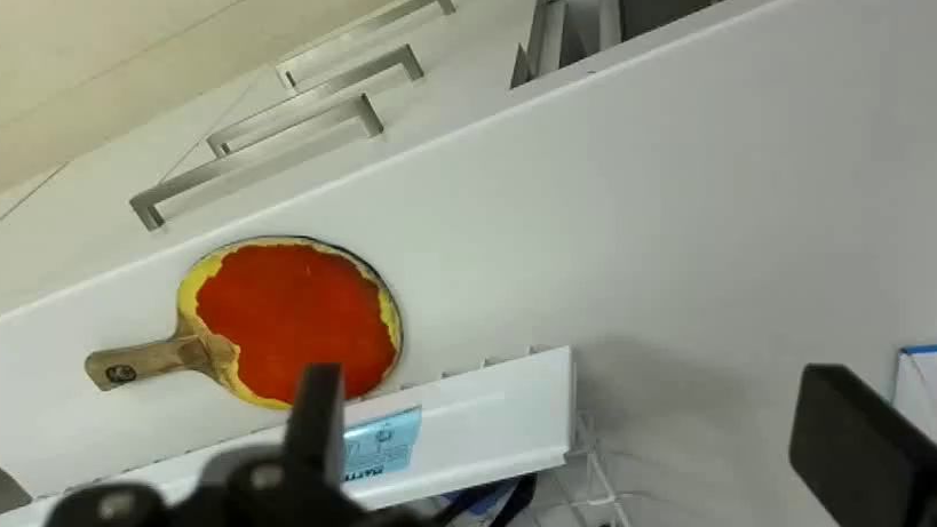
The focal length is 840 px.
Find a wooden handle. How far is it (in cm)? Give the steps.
Location: (136, 362)
Endpoints: (85, 372), (209, 353)
Apparent size = sqrt((209 - 85)^2 + (372 - 353)^2) = 125 px
True size ≈ 9.9 cm
Depth = focal length * true size / apparent size = 840 * 9.9 / 125 = 66.5 cm
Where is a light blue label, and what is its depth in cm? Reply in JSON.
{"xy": [381, 439], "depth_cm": 59.8}
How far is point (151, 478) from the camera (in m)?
0.70
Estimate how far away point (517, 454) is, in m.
0.50
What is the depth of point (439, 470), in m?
0.53
